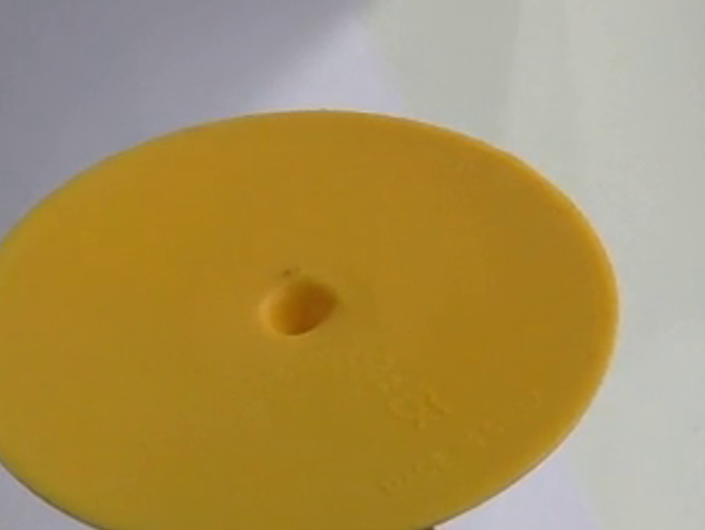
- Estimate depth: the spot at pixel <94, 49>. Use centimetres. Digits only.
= 87.5
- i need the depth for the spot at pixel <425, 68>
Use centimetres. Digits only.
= 100.0
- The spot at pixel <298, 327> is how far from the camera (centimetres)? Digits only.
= 11.1
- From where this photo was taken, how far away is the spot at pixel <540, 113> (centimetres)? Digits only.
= 102.7
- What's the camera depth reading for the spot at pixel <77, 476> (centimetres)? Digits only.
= 9.3
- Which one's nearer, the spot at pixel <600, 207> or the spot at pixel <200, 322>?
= spot at pixel <200, 322>
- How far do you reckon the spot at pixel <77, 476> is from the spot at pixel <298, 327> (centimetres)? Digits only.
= 3.1
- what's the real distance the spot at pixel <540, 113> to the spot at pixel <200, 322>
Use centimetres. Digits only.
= 96.2
